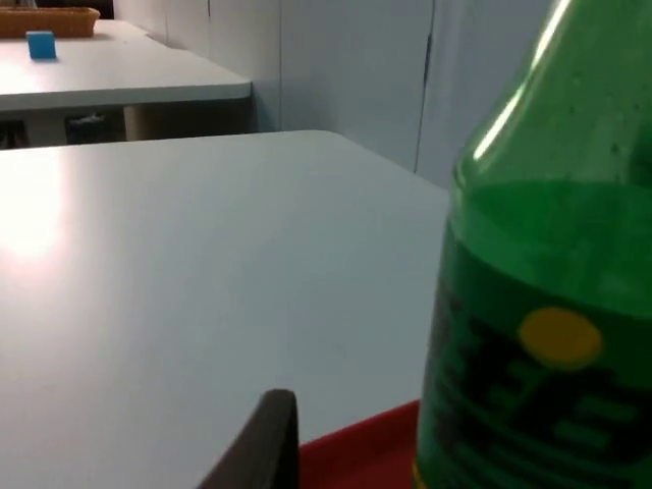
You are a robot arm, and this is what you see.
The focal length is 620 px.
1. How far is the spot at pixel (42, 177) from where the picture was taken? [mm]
611 millimetres
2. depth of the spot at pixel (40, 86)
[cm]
104.3 centimetres
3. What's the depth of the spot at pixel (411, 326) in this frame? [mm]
380 millimetres
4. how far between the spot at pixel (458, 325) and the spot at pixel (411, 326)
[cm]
28.1 centimetres
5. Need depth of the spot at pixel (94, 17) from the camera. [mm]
1784 millimetres
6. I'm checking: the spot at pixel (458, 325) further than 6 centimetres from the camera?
Yes
